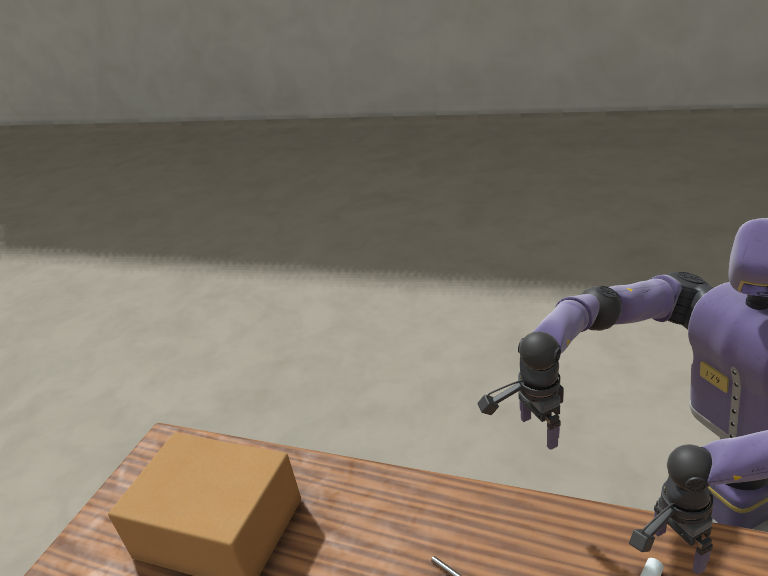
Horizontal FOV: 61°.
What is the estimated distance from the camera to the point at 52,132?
741.4 centimetres

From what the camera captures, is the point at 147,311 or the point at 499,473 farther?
the point at 147,311

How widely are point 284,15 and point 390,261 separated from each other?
3286 millimetres

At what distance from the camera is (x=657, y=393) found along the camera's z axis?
2674mm

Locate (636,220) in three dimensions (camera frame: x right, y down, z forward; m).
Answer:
(1.493, -0.399, 3.886)

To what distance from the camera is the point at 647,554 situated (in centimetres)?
116.7

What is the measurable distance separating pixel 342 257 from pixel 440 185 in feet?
3.61

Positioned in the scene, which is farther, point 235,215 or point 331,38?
point 331,38

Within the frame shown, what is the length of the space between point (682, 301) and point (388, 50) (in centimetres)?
505.1

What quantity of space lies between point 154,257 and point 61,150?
3.23m

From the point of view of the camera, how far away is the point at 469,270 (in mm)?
3677

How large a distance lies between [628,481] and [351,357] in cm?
136.3

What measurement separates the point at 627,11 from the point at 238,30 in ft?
11.41

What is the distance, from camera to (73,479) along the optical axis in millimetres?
2729

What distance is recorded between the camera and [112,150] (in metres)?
6.52

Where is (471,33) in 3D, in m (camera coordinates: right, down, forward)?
(0.735, -2.138, 5.522)

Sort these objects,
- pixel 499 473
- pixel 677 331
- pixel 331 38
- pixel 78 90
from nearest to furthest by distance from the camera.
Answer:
pixel 499 473 < pixel 677 331 < pixel 331 38 < pixel 78 90

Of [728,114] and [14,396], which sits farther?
[728,114]

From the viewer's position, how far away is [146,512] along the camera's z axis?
1228 mm

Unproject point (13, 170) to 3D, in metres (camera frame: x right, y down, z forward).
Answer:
(-3.621, -1.148, 6.423)

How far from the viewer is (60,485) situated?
106.70 inches

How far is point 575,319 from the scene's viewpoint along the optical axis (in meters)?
1.13

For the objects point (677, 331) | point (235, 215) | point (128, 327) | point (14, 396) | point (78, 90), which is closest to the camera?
point (677, 331)
